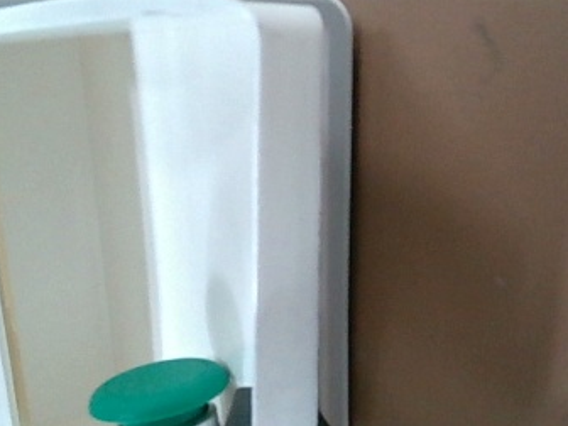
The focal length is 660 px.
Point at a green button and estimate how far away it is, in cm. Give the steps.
Location: (158, 399)
Endpoints: (90, 412), (226, 385)
Size in the image = sqrt((226 - 90)^2 + (412 - 385)^2) = 139 px
Actual size ≈ 3.8 cm
Depth = focal length * actual size / size in the image = 660 * 3.8 / 139 = 18.0 cm
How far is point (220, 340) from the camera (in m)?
0.25
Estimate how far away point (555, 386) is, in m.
0.19
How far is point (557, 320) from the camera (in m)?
0.19
